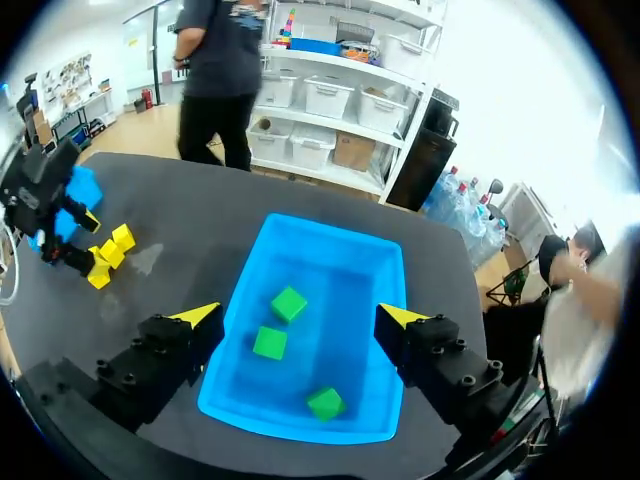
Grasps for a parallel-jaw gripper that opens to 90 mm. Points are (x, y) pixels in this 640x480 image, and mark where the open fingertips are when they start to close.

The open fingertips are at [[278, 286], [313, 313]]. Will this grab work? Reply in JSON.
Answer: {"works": true}

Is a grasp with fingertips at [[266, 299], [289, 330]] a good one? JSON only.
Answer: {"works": false, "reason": "blocked"}

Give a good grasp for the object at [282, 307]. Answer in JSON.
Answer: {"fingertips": [[281, 289], [306, 318]]}

